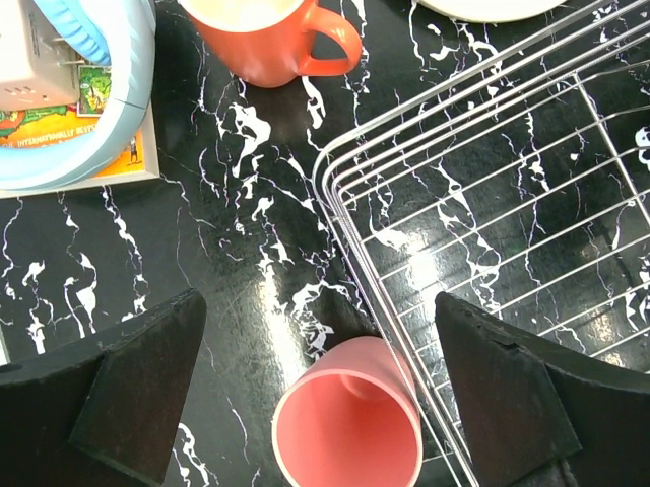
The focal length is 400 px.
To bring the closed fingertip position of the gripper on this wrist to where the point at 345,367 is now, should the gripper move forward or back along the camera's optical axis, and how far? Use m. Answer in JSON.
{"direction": "forward", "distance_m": 0.052}

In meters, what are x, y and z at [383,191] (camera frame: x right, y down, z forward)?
(0.044, -0.044, 0.309)

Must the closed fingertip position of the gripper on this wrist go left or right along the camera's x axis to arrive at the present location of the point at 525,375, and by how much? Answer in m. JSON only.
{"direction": "right", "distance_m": 0.045}

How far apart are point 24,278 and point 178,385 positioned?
27.2 cm

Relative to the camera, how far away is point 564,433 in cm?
7.1

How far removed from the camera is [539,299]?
30.7cm

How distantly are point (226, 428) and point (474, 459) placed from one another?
24.5 centimetres

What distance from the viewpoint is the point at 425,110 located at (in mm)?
311

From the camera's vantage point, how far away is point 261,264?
1.015 ft

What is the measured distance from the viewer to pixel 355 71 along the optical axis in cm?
31.1

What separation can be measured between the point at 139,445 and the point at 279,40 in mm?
215

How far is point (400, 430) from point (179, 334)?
0.566 ft

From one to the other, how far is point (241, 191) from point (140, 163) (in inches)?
2.93

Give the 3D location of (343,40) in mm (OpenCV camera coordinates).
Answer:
(10, -119, 225)

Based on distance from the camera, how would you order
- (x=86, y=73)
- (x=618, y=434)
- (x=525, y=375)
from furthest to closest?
(x=86, y=73) > (x=525, y=375) > (x=618, y=434)

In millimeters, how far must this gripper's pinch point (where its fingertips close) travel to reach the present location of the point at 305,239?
163

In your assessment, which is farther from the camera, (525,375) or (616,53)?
(616,53)

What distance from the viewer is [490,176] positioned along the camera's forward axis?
30.8cm

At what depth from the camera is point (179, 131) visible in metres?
0.312

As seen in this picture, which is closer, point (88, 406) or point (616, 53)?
point (88, 406)

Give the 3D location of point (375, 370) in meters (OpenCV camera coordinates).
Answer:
(0.026, 0.065, 0.209)

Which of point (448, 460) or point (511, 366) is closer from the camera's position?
point (511, 366)

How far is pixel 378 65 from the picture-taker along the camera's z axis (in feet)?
1.021

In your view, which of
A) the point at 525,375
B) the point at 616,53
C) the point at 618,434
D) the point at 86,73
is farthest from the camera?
the point at 616,53

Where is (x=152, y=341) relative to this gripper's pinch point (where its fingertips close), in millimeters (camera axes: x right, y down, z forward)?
(-43, 5, -47)

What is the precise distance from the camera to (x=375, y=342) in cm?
28.8

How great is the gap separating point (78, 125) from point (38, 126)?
1.19 inches
